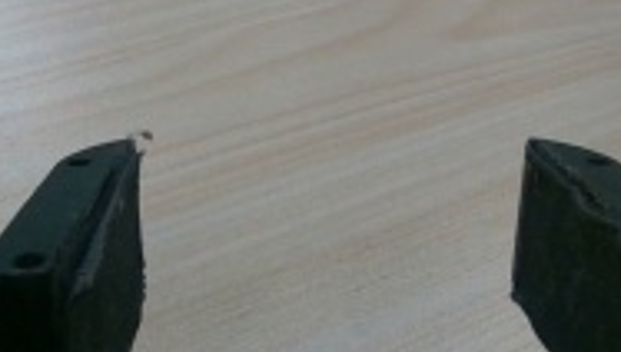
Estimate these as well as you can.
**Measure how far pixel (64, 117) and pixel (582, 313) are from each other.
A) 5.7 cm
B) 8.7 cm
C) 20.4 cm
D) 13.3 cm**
D

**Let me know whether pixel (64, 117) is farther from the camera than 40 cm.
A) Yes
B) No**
B

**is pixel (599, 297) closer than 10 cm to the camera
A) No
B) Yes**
B

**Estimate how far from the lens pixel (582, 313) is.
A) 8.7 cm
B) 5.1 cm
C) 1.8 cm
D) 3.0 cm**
A

